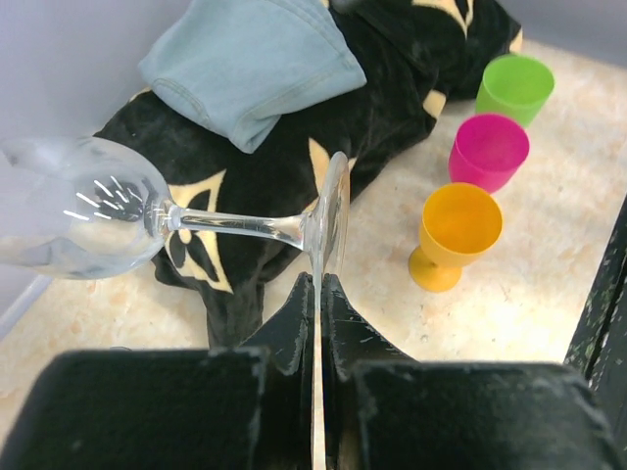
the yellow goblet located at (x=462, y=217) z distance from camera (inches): 17.2
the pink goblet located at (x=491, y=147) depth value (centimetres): 46.2
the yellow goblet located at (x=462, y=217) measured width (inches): 3.0
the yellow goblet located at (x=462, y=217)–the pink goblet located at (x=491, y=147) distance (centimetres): 10.1
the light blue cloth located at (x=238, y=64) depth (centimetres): 43.8
